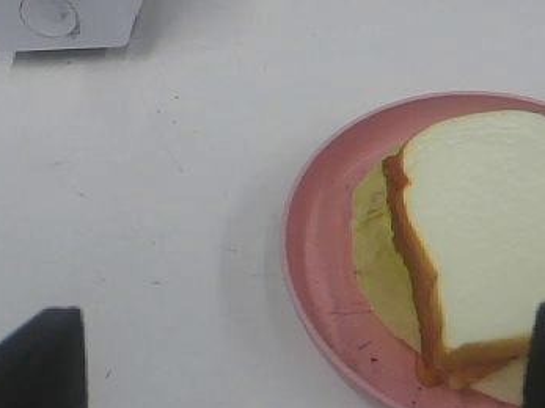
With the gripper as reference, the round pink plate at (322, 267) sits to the right.
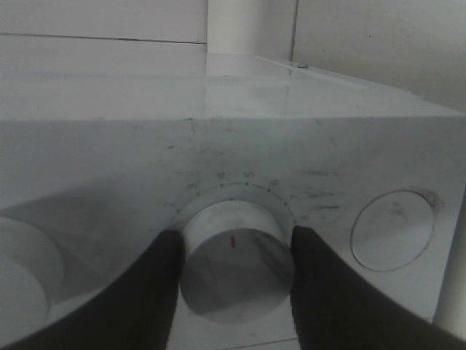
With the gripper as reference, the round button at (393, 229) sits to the right.
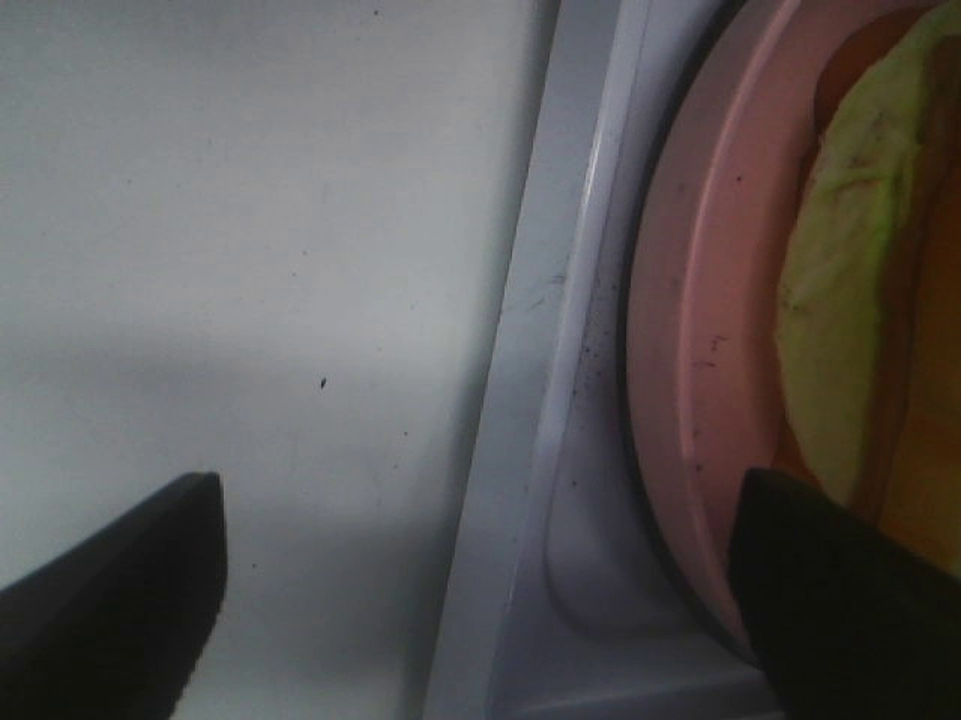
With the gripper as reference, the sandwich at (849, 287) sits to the right.
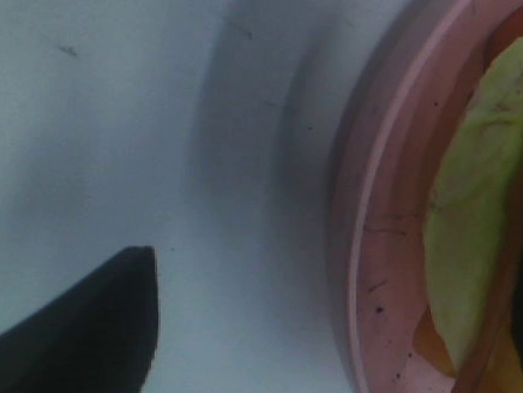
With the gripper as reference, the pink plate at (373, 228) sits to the right.
